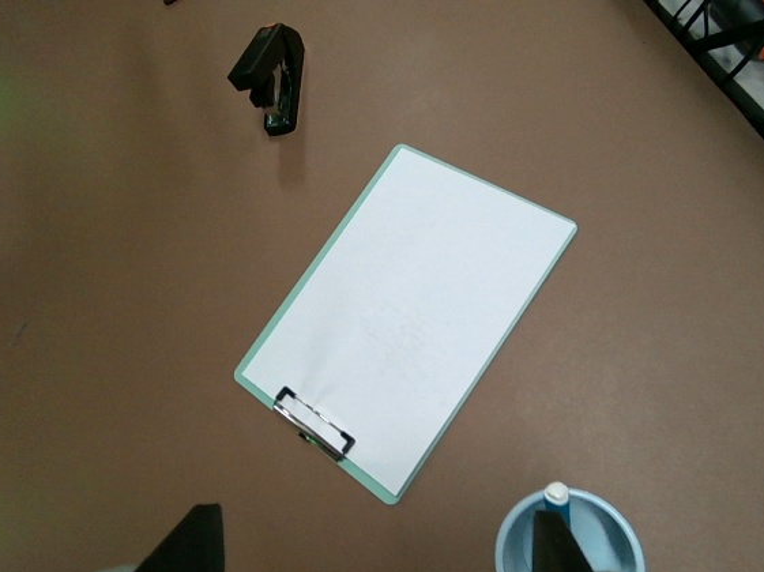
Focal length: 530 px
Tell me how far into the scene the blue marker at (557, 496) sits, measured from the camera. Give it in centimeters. 33 centimeters
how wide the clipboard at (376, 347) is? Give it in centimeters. 30 centimeters
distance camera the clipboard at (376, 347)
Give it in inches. 20 inches
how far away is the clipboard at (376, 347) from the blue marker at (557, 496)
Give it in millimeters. 236 millimeters
